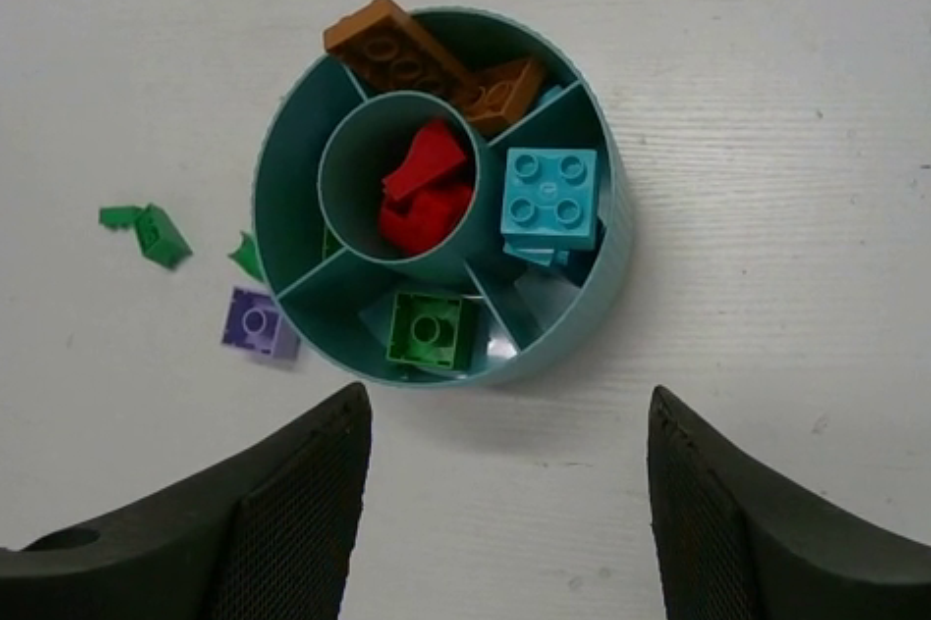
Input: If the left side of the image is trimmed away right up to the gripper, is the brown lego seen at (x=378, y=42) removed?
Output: yes
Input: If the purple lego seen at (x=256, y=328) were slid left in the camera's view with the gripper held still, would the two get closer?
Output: no
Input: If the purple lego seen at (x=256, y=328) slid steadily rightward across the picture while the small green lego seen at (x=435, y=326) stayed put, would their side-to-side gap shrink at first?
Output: yes
